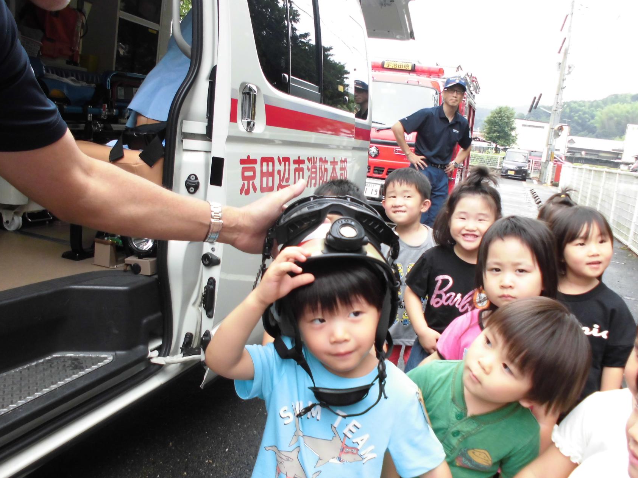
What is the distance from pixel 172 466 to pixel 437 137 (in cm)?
421

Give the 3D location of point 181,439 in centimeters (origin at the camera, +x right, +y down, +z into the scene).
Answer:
(-69, 101, 252)

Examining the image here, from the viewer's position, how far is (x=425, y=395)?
5.02ft

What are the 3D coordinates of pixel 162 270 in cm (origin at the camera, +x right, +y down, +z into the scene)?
(-66, 13, 212)

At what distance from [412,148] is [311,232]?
6514 mm

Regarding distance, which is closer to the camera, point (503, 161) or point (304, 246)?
point (304, 246)

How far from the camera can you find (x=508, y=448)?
4.60ft

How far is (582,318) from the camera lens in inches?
77.1

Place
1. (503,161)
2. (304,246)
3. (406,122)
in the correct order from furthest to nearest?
1. (503,161)
2. (406,122)
3. (304,246)

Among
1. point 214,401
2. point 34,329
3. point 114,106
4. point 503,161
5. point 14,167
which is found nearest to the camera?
point 14,167

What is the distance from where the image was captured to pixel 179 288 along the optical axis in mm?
2126

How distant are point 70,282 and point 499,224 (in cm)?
171

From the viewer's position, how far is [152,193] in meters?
1.58

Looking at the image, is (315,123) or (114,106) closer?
(315,123)

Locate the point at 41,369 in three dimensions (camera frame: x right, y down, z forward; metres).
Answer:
(-1.04, 0.49, 1.88)

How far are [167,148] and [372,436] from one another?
54.5 inches

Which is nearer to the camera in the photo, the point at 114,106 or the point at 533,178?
the point at 114,106

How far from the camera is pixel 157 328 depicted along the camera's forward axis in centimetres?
217

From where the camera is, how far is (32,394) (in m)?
1.69

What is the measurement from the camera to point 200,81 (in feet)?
6.72

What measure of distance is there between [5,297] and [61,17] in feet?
11.1

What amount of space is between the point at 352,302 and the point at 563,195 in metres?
2.16

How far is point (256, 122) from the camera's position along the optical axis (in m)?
2.32
